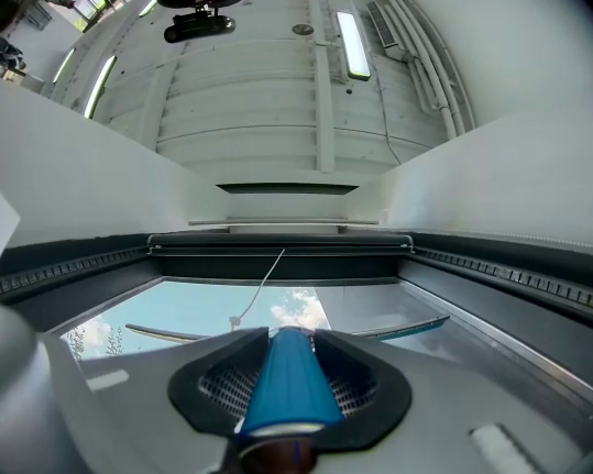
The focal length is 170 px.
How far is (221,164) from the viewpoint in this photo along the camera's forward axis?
1.351 meters

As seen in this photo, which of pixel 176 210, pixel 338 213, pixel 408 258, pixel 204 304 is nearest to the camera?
pixel 204 304

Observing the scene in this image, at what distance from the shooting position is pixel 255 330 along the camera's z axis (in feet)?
0.322

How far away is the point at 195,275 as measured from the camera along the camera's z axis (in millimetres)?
362

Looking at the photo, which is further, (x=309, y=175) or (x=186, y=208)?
(x=309, y=175)

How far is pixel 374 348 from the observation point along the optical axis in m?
0.068

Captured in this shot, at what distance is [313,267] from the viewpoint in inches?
14.26

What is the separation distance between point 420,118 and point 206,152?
2.292m

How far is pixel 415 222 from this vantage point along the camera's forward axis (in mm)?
439

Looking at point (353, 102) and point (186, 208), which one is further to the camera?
point (353, 102)

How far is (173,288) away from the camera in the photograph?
0.348m

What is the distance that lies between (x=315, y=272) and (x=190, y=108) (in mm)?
1990

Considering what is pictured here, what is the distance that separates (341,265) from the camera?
14.36 inches

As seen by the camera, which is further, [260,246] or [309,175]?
[309,175]

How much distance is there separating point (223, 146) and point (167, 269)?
1371mm

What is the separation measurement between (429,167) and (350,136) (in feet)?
4.186

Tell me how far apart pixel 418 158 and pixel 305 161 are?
1104 mm

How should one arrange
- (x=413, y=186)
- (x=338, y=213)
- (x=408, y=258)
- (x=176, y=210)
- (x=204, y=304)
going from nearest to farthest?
(x=204, y=304) → (x=408, y=258) → (x=413, y=186) → (x=176, y=210) → (x=338, y=213)

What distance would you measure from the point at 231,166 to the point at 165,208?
3.502 feet

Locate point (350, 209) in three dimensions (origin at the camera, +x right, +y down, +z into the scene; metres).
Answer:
(0.327, -0.169, 0.983)

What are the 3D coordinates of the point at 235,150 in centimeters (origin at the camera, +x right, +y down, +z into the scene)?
(-53.3, -77.9, 134.8)

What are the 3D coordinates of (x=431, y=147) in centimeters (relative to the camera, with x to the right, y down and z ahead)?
(149.4, -100.5, 143.8)

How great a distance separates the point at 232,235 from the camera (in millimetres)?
362
